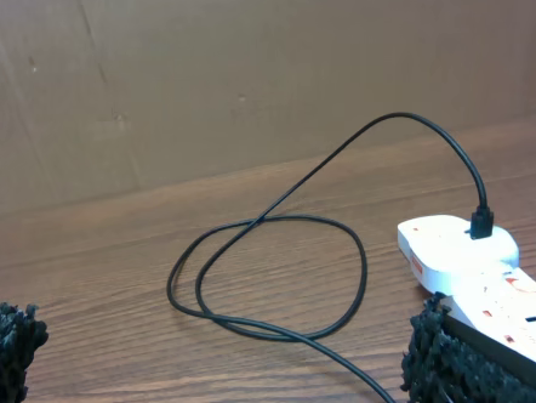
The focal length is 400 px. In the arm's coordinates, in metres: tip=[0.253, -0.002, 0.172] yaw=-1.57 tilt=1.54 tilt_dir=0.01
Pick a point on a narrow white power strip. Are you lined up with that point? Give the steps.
Narrow white power strip: at (466, 268)
Going straight down, the gripper lands: below the picture
Gap right in the picture ~ 0.146 m
Gap up in the picture ~ 0.155 m
Picture right, in the arm's axes = (cos(yaw), sin(yaw)) = (cos(-1.57), sin(-1.57)) = (0.001, -1.000)
Picture up, in the arm's axes = (-sin(yaw), cos(yaw)) = (1.000, 0.001)
Move = gap right * picture right + gap up * picture up = 0.146 * (0.001, -1.000) + 0.155 * (1.000, 0.001) = (0.155, -0.146) m
Target = tip + move = (0.253, -0.002) + (0.155, -0.146) = (0.408, -0.148) m
Length of the move = sqrt(0.155**2 + (-0.146)**2) = 0.213 m
Lined up (within 0.02 m)? 0.213 >= 0.02, so no
